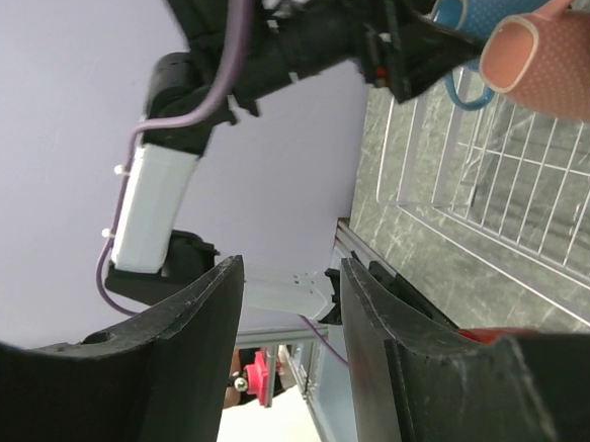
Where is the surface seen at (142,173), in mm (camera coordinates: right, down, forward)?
(-147, -46, 383)

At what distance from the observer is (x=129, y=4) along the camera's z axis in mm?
692

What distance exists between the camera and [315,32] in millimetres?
316

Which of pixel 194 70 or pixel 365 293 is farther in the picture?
pixel 194 70

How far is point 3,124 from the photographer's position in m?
0.70

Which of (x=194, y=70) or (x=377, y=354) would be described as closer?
(x=377, y=354)

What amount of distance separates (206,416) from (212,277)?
37 millimetres

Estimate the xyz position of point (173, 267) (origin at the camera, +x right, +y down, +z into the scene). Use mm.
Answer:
(-150, 58, 497)

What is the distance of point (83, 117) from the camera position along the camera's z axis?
73.2 cm

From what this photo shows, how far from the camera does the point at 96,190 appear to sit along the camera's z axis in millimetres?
782

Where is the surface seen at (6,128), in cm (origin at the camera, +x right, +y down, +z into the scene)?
(-51.0, -16.3, 70.4)

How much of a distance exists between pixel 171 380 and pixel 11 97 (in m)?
0.81

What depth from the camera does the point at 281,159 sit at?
86.2 centimetres

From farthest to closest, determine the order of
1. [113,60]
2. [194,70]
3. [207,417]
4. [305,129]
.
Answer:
1. [305,129]
2. [113,60]
3. [194,70]
4. [207,417]

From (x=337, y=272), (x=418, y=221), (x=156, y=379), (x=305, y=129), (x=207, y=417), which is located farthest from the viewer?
(x=305, y=129)

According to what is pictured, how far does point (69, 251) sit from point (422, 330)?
872 mm

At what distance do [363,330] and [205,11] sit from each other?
0.28m

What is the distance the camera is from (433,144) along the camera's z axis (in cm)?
60.0

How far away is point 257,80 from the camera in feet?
1.08

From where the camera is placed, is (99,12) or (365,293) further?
(99,12)

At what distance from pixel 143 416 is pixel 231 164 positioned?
2.608 ft

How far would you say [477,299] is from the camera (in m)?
0.51

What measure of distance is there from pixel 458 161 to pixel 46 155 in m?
0.71
